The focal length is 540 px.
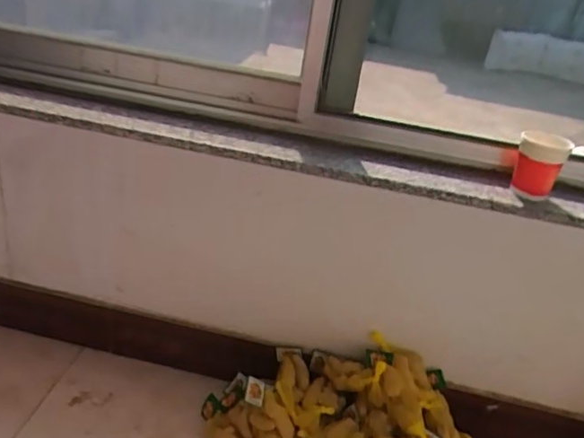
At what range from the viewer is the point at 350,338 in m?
1.16

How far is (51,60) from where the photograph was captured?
101.0 centimetres

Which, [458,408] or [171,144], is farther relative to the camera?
[458,408]

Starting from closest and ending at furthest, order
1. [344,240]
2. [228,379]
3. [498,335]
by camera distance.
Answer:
[344,240], [498,335], [228,379]

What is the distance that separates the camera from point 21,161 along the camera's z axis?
1062mm

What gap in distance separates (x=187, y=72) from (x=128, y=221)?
312mm

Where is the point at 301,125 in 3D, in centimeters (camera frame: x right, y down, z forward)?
(1.8, -17.2, 99.6)

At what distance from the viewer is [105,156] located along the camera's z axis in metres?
0.95

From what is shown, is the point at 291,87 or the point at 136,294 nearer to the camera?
the point at 291,87

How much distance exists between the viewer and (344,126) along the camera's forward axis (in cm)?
99.4

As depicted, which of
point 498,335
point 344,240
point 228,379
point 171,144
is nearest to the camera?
point 171,144

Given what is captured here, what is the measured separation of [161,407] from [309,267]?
0.44m

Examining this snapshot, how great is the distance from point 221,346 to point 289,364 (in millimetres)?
166

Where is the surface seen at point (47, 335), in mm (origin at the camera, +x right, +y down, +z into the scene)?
(-571, 271, 1257)

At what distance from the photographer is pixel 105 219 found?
3.540 ft

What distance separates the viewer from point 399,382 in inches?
41.95

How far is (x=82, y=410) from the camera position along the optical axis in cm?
111.8

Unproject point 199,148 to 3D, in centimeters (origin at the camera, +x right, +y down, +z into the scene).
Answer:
(-15.2, -11.6, 89.3)

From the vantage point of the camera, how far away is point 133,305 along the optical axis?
3.943 ft

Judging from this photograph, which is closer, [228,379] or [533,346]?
[533,346]

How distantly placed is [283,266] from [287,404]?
273 mm

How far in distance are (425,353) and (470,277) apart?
0.20m

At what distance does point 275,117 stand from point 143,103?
254 millimetres
